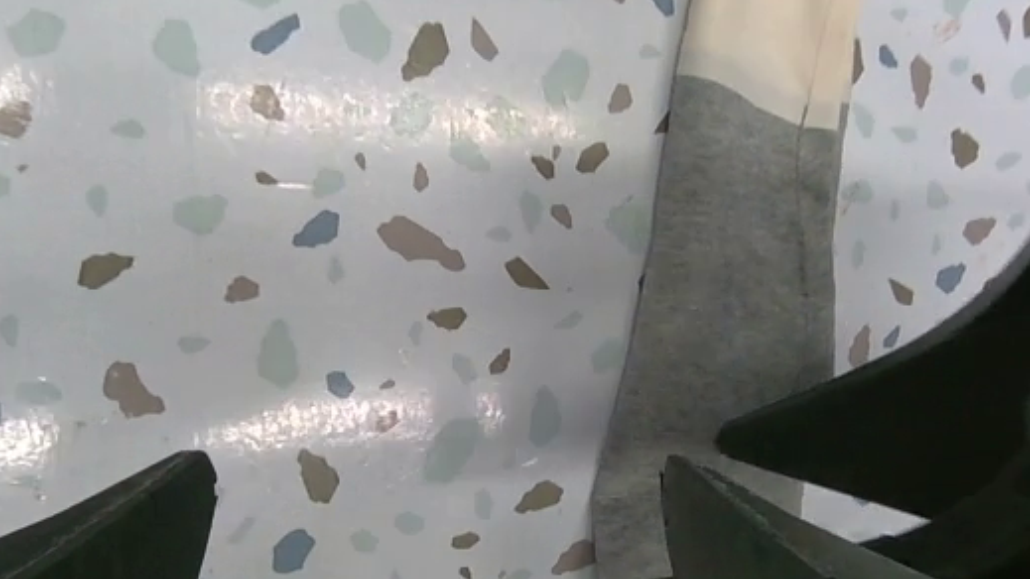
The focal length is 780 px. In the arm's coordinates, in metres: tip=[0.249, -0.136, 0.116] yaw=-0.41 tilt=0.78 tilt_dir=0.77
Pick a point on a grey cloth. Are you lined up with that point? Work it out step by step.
Grey cloth: pixel (737, 296)
Spot straight below the gripper: (331, 376)
Gap right in the image ≈ 0.157 m
Gap up in the image ≈ 0.023 m
Image right, in the arm's axes = (cos(yaw), sin(yaw)) = (cos(-0.41), sin(-0.41)) = (0.917, -0.399)
Image up, in the arm's axes = (-sin(yaw), cos(yaw)) = (0.399, 0.917)
Move = gap right × image right + gap up × image up = 0.157 × (0.917, -0.399) + 0.023 × (0.399, 0.917) = (0.153, -0.042) m
New position = tip + move = (0.249, -0.136) + (0.153, -0.042) = (0.402, -0.178) m
Distance to move = √(0.153² + (-0.042)²) = 0.159 m
Lined up (within 0.02 m)? 0.159 ≥ 0.02, so no
